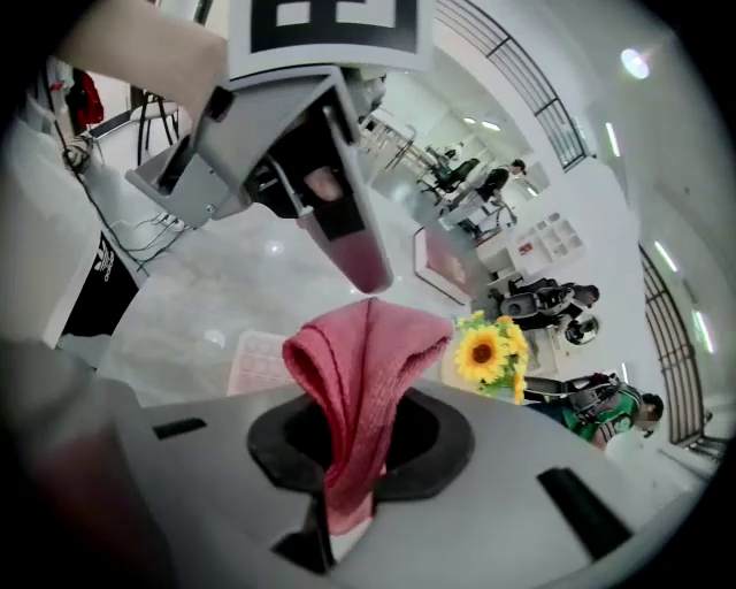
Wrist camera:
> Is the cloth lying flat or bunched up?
The cloth is bunched up and folded, hanging from the gripper.
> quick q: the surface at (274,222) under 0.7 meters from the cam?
Yes
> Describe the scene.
A wide fisheye view shows a gripper holding a cloth above a pale, shiny surface, with another gripper-like device and a person's arm nearby. Yellow artificial-looking sunflowers stand to the right. Behind them is a bright white room with people, chairs, desks and barred railings or windows.
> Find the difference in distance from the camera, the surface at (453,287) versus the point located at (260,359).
Just about 0.26 meters.
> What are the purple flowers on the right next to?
The flowers are yellow, not purple, and they are next to the pink cloth.
